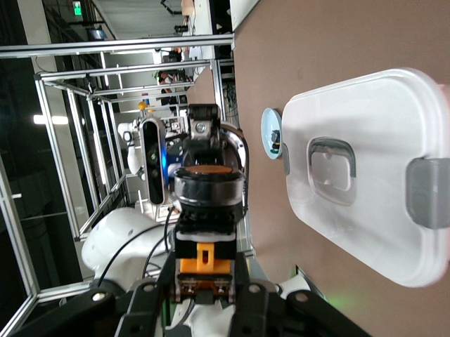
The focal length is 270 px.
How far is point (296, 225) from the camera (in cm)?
91.6
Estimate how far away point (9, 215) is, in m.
1.340
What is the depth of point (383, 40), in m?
0.453
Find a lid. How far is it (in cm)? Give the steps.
Pixel: (366, 138)
Opposite edges: (365, 76), (365, 263)
Size in pixels = 263 − 76 = 187 px
Physical size ≈ 22.9 cm
Distance = focal length × physical size ÷ size in pixels = 270 × 22.9 ÷ 187 = 33.1 cm
